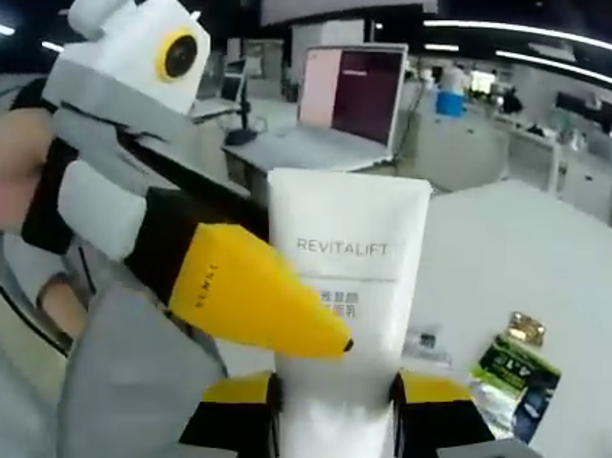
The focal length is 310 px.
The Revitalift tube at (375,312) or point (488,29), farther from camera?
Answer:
Point (488,29)
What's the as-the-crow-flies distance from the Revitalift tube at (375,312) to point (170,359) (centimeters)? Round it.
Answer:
25 centimeters
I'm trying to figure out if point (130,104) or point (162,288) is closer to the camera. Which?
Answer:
Point (162,288)
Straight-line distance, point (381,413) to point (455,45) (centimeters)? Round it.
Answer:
604 centimeters
